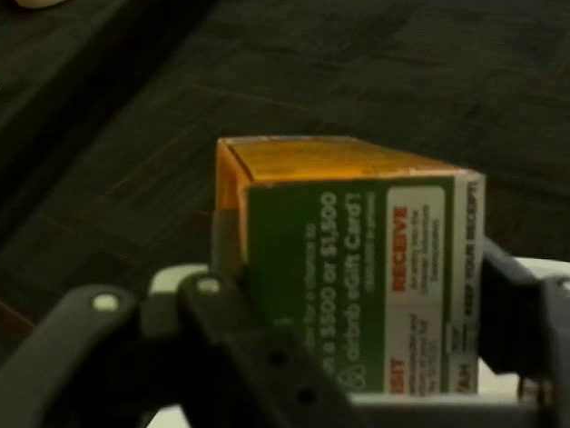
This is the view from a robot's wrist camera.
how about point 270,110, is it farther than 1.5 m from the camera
yes

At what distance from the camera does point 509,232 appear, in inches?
70.2 in from the camera.

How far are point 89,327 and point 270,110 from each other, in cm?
Just about 244.4 cm.

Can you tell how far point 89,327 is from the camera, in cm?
10.8 cm from the camera.

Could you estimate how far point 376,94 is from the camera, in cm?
About 245.3 cm.

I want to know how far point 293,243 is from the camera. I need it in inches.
Roughly 5.4 in.

